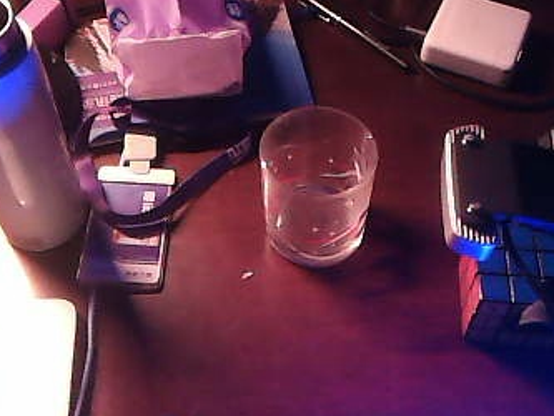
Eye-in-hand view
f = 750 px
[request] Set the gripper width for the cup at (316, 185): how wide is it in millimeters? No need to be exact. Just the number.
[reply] 74
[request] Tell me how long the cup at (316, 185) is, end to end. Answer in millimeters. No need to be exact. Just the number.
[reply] 117
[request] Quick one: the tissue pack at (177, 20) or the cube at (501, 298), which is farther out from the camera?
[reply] tissue pack
